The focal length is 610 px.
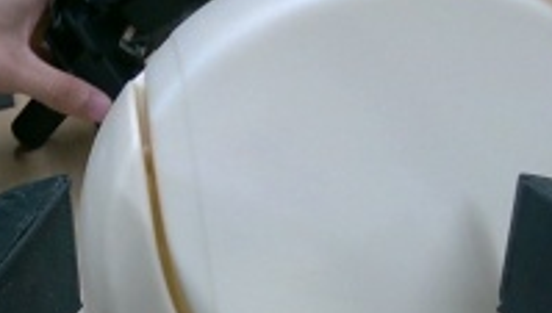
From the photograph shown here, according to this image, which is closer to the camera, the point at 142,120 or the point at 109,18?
the point at 142,120

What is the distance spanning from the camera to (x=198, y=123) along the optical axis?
0.109m

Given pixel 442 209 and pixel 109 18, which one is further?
pixel 109 18

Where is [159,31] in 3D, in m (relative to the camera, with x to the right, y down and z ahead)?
(-0.065, -0.069, 0.334)

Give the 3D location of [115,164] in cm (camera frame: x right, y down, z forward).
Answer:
(-3.0, 0.2, 11.1)

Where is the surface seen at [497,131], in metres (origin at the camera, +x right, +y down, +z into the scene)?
(0.042, -0.005, 0.119)

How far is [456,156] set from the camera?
116 mm

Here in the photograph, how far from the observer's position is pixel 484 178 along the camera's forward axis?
0.117m

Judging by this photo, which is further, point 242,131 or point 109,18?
point 109,18

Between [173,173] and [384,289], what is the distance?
0.144ft

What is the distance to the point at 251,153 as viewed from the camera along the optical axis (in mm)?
110

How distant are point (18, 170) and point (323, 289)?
1.039 ft

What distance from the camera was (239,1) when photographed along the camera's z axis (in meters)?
0.118

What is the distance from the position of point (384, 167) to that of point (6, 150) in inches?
13.28

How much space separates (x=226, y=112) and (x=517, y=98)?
0.057 meters

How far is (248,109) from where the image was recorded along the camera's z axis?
0.111 meters

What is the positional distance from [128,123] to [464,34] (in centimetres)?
6.6

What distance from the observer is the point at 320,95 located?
0.113 metres

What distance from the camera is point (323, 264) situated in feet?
0.360

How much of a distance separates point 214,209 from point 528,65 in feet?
0.219

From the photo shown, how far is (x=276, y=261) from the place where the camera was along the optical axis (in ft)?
0.355
